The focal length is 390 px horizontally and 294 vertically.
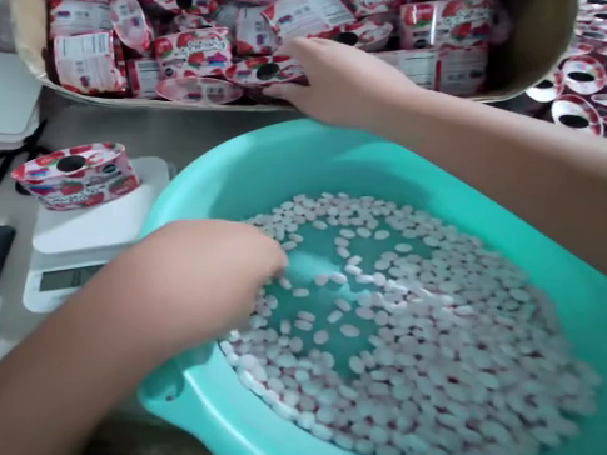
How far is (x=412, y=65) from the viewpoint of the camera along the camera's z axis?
0.394 meters

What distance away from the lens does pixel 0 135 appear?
32.4 centimetres

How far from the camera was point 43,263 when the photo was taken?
1.012 ft

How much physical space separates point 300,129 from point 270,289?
0.561ft

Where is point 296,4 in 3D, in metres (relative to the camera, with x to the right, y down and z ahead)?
(-0.003, -0.305, 0.364)

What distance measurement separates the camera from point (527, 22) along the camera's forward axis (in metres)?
0.397

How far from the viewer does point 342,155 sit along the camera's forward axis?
349 mm

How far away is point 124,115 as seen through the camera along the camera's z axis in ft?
1.468

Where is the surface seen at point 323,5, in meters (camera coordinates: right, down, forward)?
(0.025, -0.305, 0.371)

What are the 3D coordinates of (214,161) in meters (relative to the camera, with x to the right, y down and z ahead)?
(-0.066, -0.064, 0.282)

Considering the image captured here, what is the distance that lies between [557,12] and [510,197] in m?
0.257

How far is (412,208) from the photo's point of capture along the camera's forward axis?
15.50 inches

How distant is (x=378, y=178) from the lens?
381mm

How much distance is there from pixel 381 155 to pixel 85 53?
1.089ft

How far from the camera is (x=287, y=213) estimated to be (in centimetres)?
37.8
